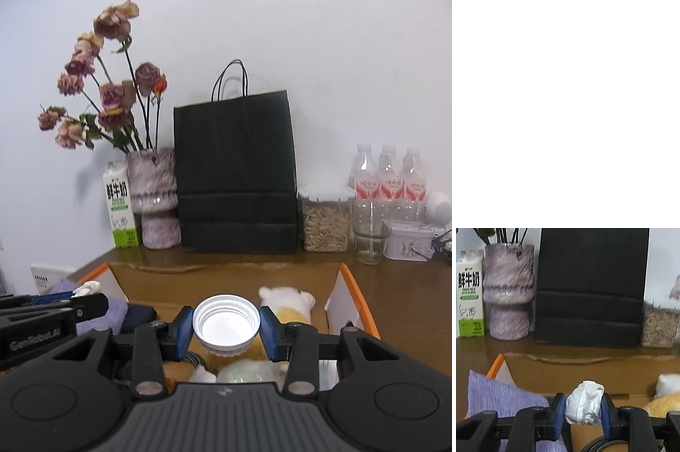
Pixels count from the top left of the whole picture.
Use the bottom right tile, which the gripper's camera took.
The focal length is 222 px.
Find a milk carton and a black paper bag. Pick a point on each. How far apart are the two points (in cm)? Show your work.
Milk carton: pixel (470, 296), depth ≈ 51.9 cm
Black paper bag: pixel (592, 281), depth ≈ 50.4 cm
Difference in the image plane ≈ 31.7 cm
Depth difference = 51.9 - 50.4 = 1.5 cm
Straight-line distance = √(difference in the image plane² + depth difference²) = √(31.7² + 1.5²) = 31.7 cm
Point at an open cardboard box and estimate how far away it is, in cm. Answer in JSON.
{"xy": [602, 365], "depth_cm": 32.1}
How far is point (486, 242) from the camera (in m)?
0.465
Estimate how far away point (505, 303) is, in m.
0.502
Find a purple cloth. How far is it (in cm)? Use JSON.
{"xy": [501, 397], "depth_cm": 21.1}
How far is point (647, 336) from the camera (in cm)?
55.7
